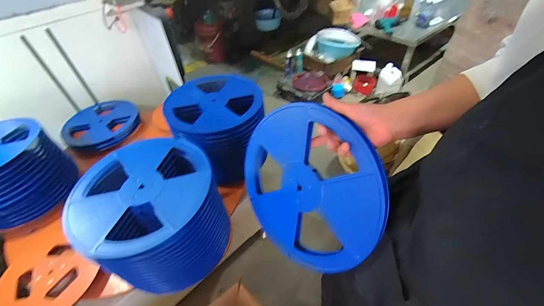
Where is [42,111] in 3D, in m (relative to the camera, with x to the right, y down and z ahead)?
(-1.091, -0.199, 1.180)

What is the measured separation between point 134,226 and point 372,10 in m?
2.659

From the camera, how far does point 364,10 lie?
2434mm

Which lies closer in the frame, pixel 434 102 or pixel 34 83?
pixel 434 102

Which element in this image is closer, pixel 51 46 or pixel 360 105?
pixel 360 105

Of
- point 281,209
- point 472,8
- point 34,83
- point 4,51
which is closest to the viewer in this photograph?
point 281,209

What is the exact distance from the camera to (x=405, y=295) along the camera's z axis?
1.084ft

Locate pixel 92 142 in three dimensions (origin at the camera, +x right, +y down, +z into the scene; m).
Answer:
(-0.782, -0.044, 1.083)

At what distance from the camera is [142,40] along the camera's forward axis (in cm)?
120.2

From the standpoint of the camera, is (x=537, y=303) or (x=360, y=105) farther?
(x=360, y=105)

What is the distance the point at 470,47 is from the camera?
0.931 m

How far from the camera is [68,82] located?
46.96 inches

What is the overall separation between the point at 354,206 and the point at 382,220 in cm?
4.9

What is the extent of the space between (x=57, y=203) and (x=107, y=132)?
0.340m

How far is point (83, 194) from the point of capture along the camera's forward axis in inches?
22.78

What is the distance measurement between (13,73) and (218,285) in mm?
1275

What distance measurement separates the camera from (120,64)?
126.4 cm

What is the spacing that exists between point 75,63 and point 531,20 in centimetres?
152.8

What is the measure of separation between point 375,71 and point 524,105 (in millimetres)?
2309

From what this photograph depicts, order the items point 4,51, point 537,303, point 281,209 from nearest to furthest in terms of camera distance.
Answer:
1. point 537,303
2. point 281,209
3. point 4,51

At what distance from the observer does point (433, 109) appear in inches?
14.28

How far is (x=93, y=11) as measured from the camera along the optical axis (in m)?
1.079

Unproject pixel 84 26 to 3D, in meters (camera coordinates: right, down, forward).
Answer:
(-0.802, -0.543, 1.065)
